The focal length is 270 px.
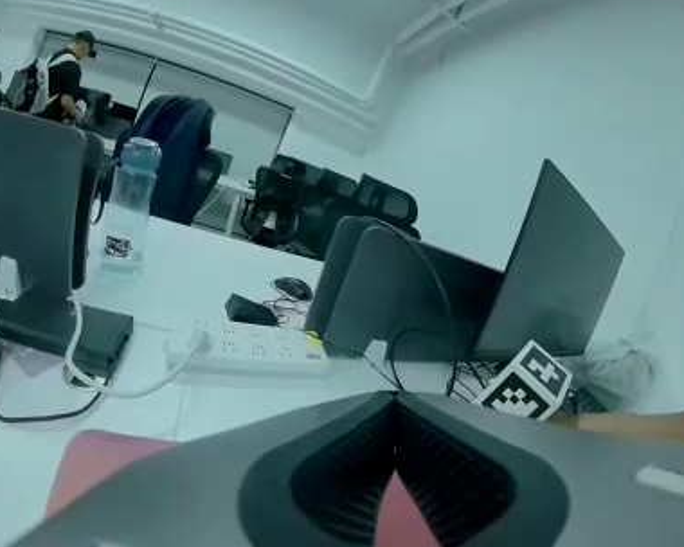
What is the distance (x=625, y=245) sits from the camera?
70.4 cm

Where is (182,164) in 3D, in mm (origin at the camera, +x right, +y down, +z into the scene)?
(-648, -421, 991)

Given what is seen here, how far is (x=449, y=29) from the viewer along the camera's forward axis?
1764mm

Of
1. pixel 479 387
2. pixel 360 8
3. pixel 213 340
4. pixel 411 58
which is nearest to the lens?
pixel 213 340

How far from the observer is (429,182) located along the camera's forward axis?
1.974 meters

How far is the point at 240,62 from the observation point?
2445mm

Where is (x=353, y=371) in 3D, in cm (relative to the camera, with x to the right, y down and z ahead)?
(1.8, 17.6, 47.5)

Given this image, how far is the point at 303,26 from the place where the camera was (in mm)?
2327

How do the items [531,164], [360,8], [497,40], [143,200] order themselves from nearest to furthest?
[143,200]
[531,164]
[497,40]
[360,8]

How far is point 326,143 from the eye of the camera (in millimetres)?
3176

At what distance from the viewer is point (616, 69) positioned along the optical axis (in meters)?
0.707

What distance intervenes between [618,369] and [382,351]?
0.707m

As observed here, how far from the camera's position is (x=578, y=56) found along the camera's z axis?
0.898 metres

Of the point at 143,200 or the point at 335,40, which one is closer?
the point at 143,200

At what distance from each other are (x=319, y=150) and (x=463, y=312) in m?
3.152

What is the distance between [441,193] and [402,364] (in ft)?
5.261

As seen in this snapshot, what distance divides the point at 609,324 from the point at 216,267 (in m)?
1.341

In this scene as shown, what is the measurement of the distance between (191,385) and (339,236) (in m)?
0.305

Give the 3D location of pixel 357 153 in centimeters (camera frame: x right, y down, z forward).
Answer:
(16.5, -154.0, 330.5)

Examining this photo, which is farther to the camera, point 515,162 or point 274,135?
point 274,135

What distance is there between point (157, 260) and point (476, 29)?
9.939 feet

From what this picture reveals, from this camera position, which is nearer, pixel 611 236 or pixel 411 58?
pixel 611 236

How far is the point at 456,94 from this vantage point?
1.876m
